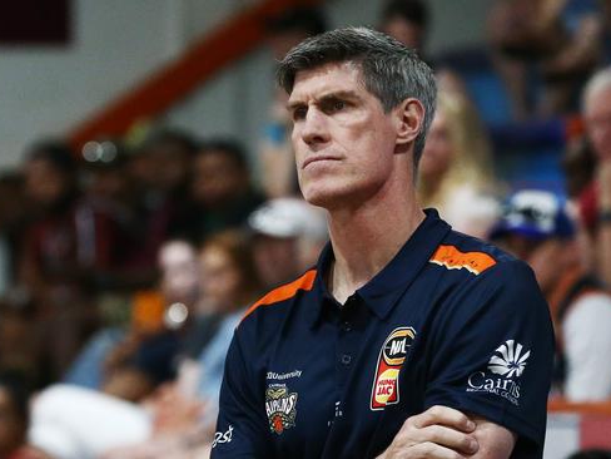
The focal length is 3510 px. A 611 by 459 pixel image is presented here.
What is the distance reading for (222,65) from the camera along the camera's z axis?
24357mm

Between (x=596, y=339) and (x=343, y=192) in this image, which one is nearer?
(x=343, y=192)

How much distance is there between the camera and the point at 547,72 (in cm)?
1883

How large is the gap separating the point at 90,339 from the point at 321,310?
1301cm

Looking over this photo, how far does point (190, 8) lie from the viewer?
24560 millimetres

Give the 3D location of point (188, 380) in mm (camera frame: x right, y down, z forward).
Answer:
(-501, 645, 14990)

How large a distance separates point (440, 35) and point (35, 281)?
309 cm

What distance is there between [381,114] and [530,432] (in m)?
0.74

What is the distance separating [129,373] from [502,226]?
4858mm

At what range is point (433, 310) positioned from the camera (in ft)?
21.8

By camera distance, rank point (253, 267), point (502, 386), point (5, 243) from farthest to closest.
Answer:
point (5, 243), point (253, 267), point (502, 386)

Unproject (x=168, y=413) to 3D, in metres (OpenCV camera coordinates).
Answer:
(-0.57, 0.77, 14.67)

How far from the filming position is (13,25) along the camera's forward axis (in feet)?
80.3

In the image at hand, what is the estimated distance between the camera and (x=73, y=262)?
70.0ft

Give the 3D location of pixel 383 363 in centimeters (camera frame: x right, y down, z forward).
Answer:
(15, 25, 662)

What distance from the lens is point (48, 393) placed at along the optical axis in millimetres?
15988

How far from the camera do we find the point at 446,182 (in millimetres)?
13729

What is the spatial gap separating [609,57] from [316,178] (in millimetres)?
11149

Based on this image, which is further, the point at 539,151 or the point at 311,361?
the point at 539,151

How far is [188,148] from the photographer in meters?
20.6

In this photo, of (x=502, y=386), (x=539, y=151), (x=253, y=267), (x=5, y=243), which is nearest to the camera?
(x=502, y=386)

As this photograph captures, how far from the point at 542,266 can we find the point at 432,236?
213 inches

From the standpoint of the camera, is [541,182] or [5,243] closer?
[541,182]
